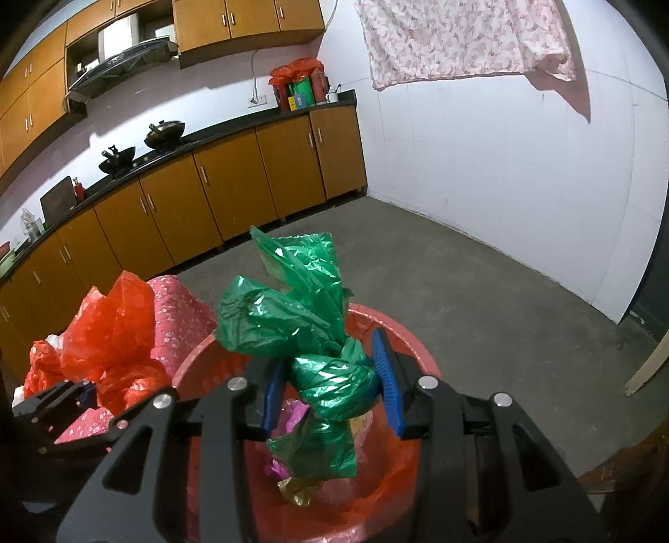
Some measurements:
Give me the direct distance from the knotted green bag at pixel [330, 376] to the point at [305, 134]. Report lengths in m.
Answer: about 1.73m
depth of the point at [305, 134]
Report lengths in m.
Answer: about 1.52m
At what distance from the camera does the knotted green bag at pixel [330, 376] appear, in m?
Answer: about 0.09m
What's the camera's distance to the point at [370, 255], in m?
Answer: about 1.29m
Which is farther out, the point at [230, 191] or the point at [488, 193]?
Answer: the point at [230, 191]
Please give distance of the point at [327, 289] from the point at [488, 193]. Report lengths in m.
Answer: about 1.23m
